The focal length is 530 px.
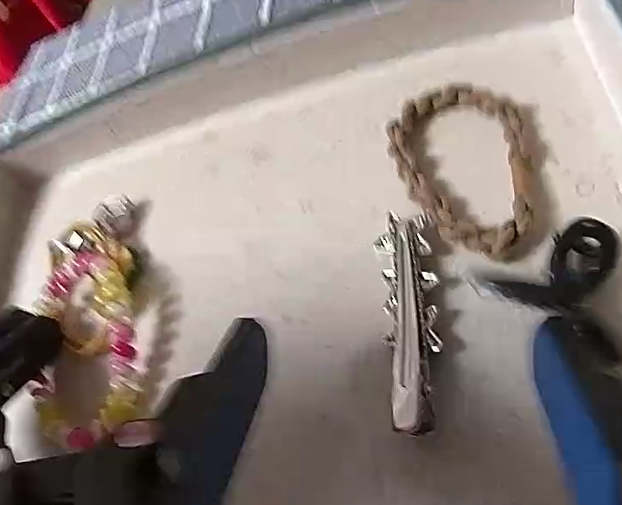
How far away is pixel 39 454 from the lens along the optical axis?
18.2cm

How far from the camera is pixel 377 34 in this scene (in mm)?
178

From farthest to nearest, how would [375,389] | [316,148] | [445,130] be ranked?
[316,148], [445,130], [375,389]

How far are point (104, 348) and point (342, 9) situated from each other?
147 mm

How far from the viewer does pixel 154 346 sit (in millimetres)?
178

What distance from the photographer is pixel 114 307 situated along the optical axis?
0.175 m

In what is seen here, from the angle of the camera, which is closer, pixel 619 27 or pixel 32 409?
pixel 619 27

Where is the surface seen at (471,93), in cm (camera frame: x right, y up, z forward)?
(5.2, 5.2, 16.3)

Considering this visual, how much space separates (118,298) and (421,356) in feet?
0.337

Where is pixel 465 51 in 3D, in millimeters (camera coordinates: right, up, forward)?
(55, 73, 177)

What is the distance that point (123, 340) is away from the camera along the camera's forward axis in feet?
0.552

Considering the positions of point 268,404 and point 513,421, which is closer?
point 513,421

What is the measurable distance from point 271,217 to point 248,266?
0.72 inches

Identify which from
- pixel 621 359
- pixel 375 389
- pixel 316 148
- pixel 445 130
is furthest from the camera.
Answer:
pixel 316 148

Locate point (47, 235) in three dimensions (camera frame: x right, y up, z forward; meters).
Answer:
(-0.128, 0.005, 0.236)

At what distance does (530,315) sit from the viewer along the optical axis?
131mm

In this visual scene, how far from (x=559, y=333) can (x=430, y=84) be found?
108mm

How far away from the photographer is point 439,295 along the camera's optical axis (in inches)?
5.63

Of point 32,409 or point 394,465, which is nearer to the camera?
point 394,465

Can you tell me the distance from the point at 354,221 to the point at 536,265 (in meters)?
0.058

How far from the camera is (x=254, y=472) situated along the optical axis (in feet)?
0.474

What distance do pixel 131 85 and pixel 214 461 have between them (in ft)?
0.551

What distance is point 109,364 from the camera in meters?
0.182
